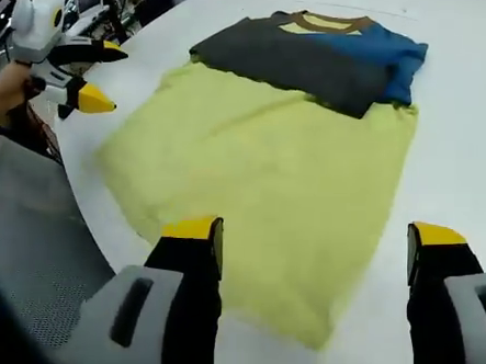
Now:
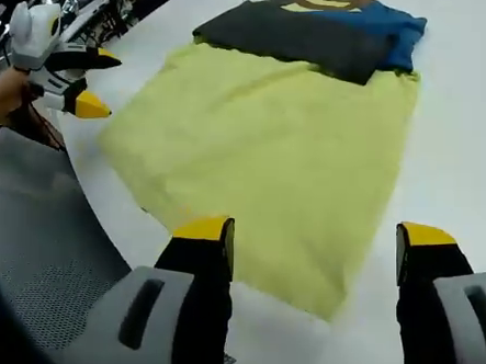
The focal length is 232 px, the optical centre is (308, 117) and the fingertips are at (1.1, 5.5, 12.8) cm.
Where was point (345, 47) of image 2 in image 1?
[342, 78]
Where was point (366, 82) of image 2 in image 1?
[363, 116]
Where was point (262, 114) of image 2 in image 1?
[257, 146]
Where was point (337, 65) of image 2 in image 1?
[333, 96]
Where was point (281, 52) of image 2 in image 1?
[277, 78]
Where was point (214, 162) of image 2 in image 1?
[208, 193]
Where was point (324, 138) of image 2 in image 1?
[318, 175]
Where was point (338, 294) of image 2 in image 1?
[326, 328]
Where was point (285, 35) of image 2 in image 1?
[282, 61]
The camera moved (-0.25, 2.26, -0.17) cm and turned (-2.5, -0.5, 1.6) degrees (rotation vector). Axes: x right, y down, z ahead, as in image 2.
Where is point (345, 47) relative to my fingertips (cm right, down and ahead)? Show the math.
In image 1: (342, 78)
Lens distortion: too large to triangulate
Depth by eye: about 26.0 cm
Right of the camera: about 4.2 cm
Down from the camera: about -8.2 cm
Offset = (right, down, depth) - fingertips = (4.2, -8.2, 26.0) - (1.1, 5.5, 12.8) = (3.1, -13.7, 13.2) cm
If I closed now, would that point be between the fingertips? no
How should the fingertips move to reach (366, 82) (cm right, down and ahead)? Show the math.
In image 1: (363, 116)
Lens distortion: small
Corrected for the turn = (363, 116) rotated by (2.5, 0.5, -1.6) degrees = (365, 104)
Parallax in y = 104 - 82 = 22 px
Pixels from centre = 104 - 117 = -13 px
Depth = (focal length * move down - pixels from centre * move ahead) / parallax = (232 * 2.26 - (-13) * (-0.17)) / 22 = (524.32 - 2.21) / 22 = 522.11 / 22 = 23.7 cm
Right of the camera: about 6.1 cm
Down from the camera: about -3.7 cm
Offset = (right, down, depth) - fingertips = (6.1, -3.7, 23.7) - (1.1, 5.5, 12.8) = (5.0, -9.2, 10.9) cm
If I closed now, would that point be between the fingertips? no
